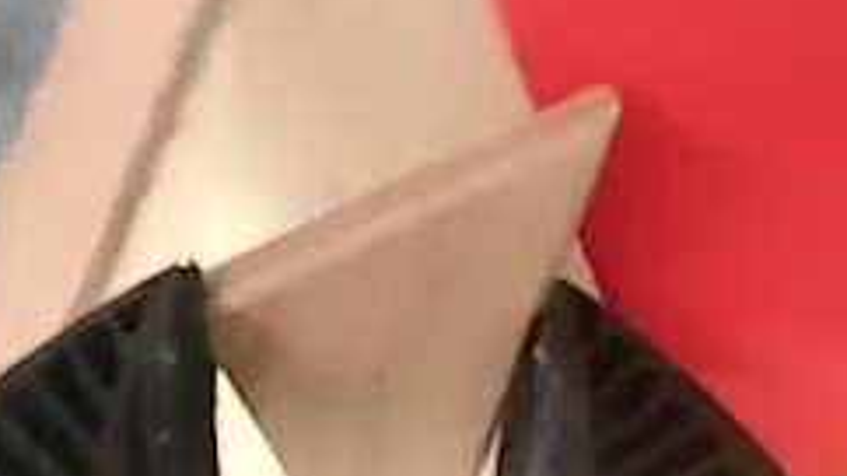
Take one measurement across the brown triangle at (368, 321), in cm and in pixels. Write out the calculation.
Real span: about 2.3 cm
Endpoints: (230, 266), (506, 376)
Span in pixels = sqrt((506 - 230)^2 + (376 - 266)^2) = 297 px
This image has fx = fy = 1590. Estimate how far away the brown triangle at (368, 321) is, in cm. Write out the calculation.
Distance = focal length * real span / span in pixels = 1590 * 2.3 / 297 = 12.3 cm
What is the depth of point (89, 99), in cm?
13.4
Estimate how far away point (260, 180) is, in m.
0.136
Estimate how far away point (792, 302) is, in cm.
12.5
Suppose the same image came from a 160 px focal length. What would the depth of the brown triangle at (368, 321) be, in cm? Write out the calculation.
Distance = focal length * real span / span in pixels = 160 * 2.3 / 297 = 1.2 cm
